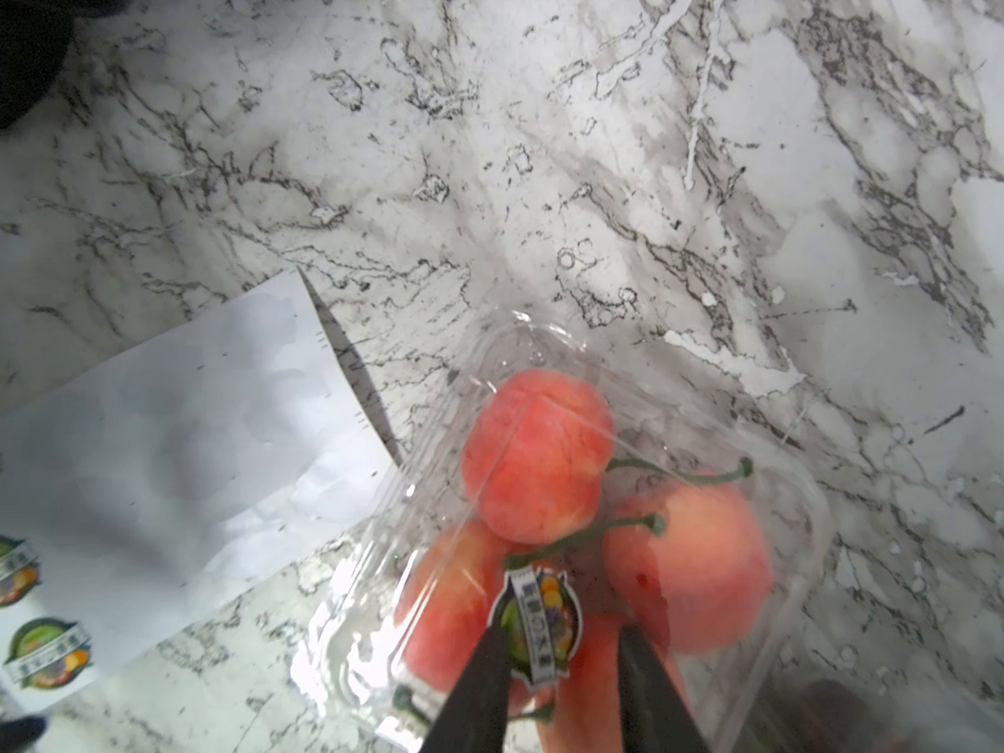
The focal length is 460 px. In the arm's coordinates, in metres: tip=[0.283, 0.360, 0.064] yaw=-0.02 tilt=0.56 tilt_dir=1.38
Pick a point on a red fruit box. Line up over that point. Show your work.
Red fruit box: pixel (584, 508)
Going straight down, the gripper lands at: (565, 646)
Error right in the picture ≈ 0.005 m
Error up in the picture ≈ 0.027 m
Picture right, in the arm's axes = (cos(yaw), sin(yaw)) = (cos(-0.02), sin(-0.02)) = (1.000, -0.020)
Picture up, in the arm's axes = (-sin(yaw), cos(yaw)) = (0.020, 1.000)
Move = error right * picture right + error up * picture up = 0.005 * (1.000, -0.020) + 0.027 * (0.020, 1.000) = (0.006, 0.027) m
Goal = tip + move = (0.283, 0.360) + (0.006, 0.027) = (0.289, 0.387) m
Length of the move = sqrt(0.006^2 + 0.027^2) = 0.028 m
Lined up already (within 0.02 m)? 0.028 >= 0.02, so no
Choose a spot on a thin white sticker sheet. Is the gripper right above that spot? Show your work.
Thin white sticker sheet: pixel (156, 485)
Going straight down, the gripper lands at: (565, 646)
Error right in the picture ≈ -0.119 m
Error up in the picture ≈ 0.028 m
Picture right, in the arm's axes = (cos(yaw), sin(yaw)) = (cos(-0.02), sin(-0.02)) = (1.000, -0.020)
Picture up, in the arm's axes = (-sin(yaw), cos(yaw)) = (0.020, 1.000)
Move = error right * picture right + error up * picture up = -0.119 * (1.000, -0.020) + 0.028 * (0.020, 1.000) = (-0.118, 0.030) m
Goal = tip + move = (0.283, 0.360) + (-0.118, 0.030) = (0.165, 0.390) m
Length of the move = sqrt((-0.118)^2 + 0.030^2) = 0.122 m
Lined up (within 0.02 m)? 0.122 >= 0.02, so no
